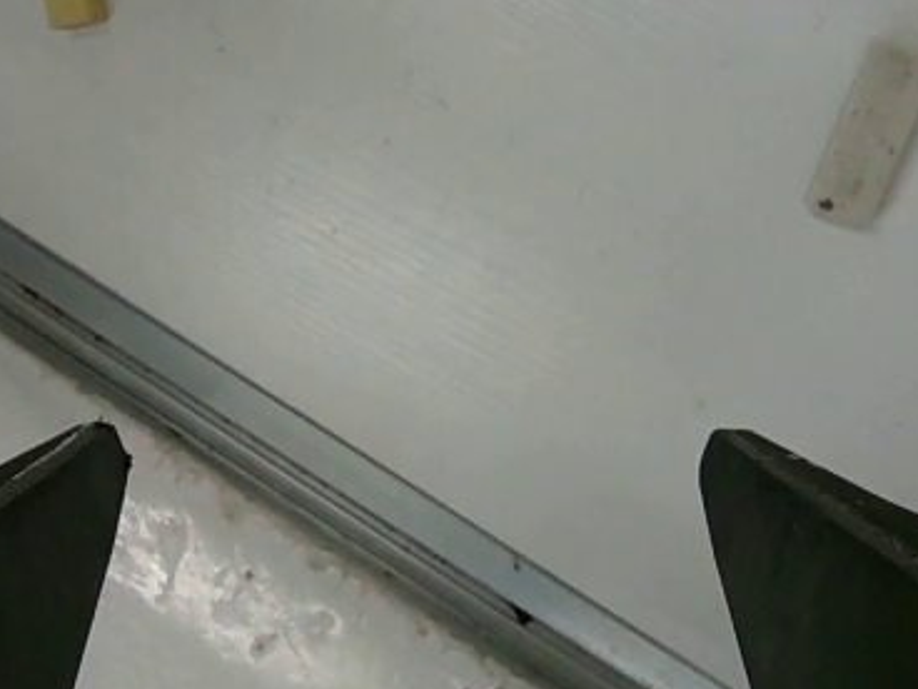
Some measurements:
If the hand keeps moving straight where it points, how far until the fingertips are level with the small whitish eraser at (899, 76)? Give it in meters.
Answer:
0.161 m.
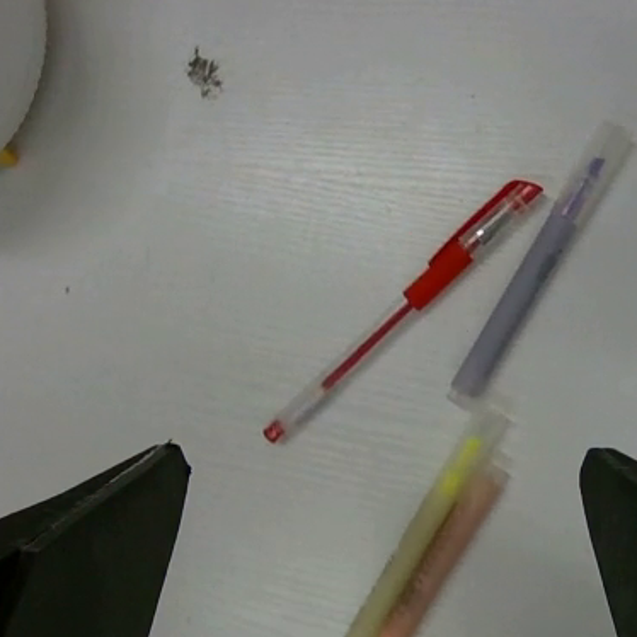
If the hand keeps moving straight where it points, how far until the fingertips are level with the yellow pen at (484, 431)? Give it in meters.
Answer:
0.072 m.
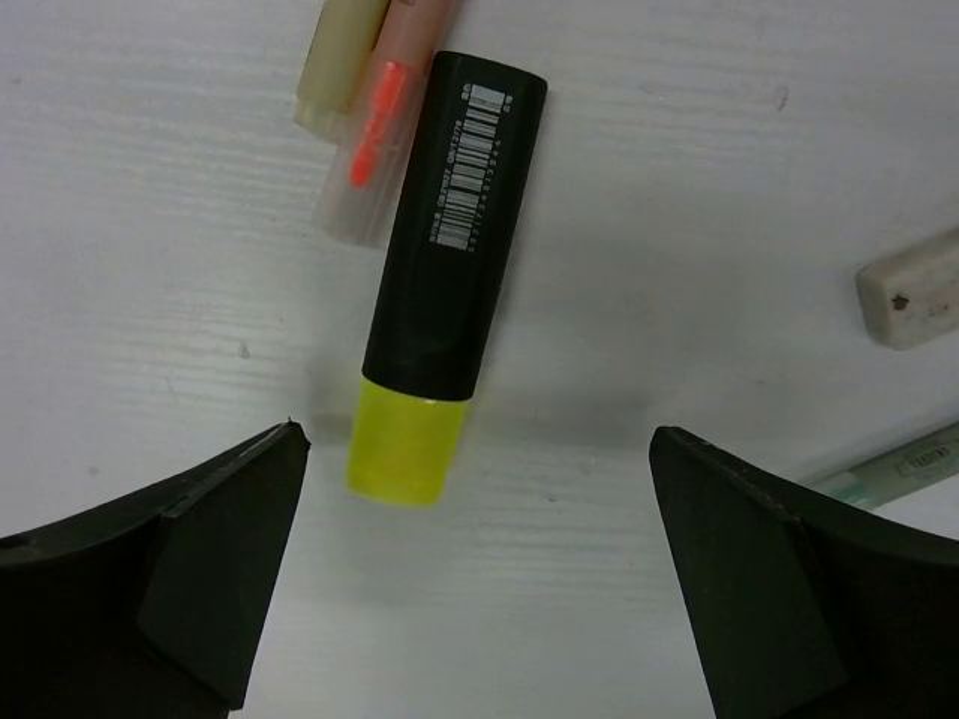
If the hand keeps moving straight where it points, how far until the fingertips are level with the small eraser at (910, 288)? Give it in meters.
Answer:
0.017 m.
